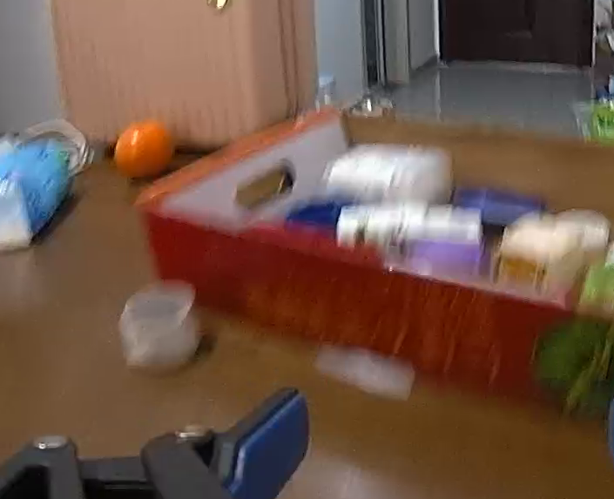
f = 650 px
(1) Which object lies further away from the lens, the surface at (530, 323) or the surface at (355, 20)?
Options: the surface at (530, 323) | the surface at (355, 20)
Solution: the surface at (355, 20)
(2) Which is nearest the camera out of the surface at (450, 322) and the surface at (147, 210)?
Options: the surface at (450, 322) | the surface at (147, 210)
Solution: the surface at (450, 322)
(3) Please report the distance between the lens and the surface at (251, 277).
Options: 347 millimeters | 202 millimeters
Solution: 347 millimeters
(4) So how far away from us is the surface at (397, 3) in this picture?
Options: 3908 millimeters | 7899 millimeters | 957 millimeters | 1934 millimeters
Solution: 3908 millimeters
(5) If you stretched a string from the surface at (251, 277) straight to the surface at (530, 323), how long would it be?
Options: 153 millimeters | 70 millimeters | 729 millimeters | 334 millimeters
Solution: 153 millimeters
